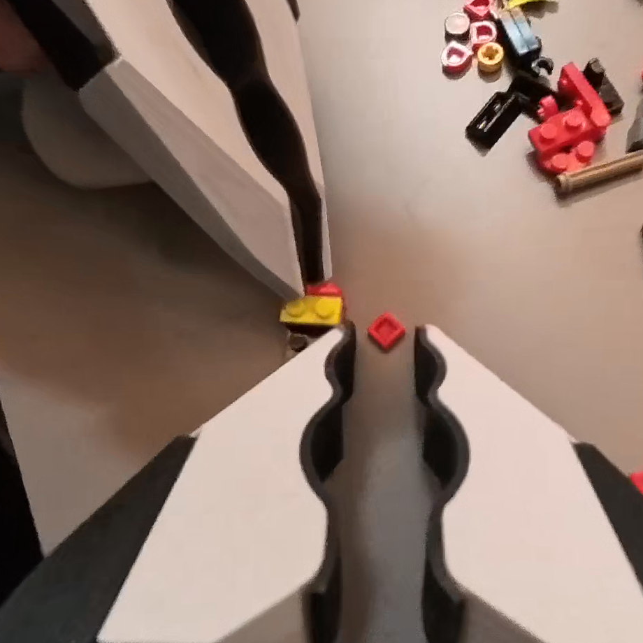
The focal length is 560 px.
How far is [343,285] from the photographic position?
0.17 metres

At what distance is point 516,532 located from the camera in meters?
0.07

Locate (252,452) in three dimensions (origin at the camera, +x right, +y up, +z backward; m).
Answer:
(-0.010, -0.022, -0.091)

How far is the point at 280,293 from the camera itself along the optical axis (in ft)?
0.49

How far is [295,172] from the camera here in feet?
0.48

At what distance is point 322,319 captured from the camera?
154 mm

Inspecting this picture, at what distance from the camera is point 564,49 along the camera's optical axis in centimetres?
17.3

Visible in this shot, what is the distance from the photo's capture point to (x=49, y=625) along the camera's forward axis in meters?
0.07

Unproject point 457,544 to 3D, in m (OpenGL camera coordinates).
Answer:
(0.019, -0.030, -0.071)

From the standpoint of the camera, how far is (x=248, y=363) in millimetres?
164

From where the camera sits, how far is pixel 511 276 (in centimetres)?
15.5

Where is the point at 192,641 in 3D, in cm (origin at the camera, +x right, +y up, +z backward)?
(-1.4, -3.7, -6.2)
